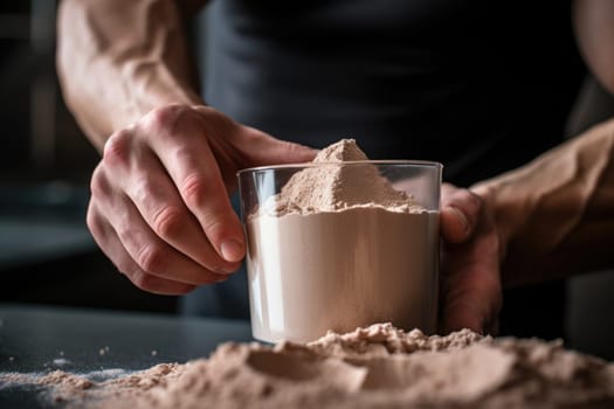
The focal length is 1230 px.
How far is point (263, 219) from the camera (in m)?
0.64
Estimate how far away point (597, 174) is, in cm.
86.3
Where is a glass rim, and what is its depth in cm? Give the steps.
Position in the image: (349, 161)
Opposite edges: (236, 173), (442, 164)
Size in pixels = √((442 − 236)² + (173 − 164)²) = 206 px
Real size ≈ 10.7 cm
Distance = focal length × real size / size in pixels = 1230 × 10.7 / 206 = 63.9 cm
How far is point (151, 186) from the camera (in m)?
0.65
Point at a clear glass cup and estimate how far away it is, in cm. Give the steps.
Position in the image: (340, 256)
Opposite edges: (247, 268), (439, 240)
Size in pixels = √((439 − 247)² + (268 − 240)²) = 194 px
Real size ≈ 9.9 cm
Distance = focal length × real size / size in pixels = 1230 × 9.9 / 194 = 62.8 cm
